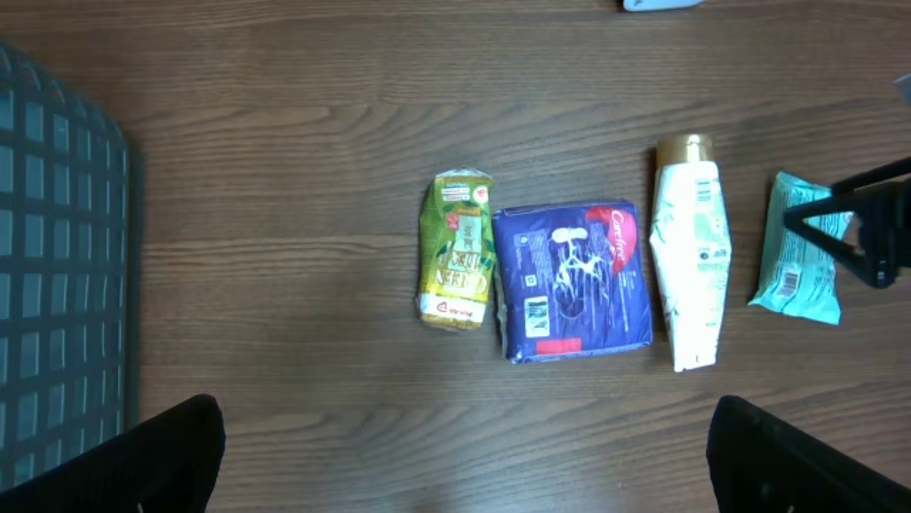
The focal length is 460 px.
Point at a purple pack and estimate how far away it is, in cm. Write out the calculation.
Pixel: (574, 305)
Edge pixels: (565, 205), (578, 357)
Apparent size = sqrt((578 - 565)^2 + (357 - 205)^2) = 153 px
Actual size: about 12.5 cm
Depth = focal length * actual size / apparent size = 460 * 12.5 / 153 = 37.6 cm
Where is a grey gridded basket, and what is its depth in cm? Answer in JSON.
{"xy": [67, 173], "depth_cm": 30.8}
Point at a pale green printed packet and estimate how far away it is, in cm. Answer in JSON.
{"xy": [794, 292], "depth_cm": 42.2}
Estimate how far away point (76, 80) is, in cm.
42.4
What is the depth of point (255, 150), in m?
0.43
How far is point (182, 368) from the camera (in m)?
0.42
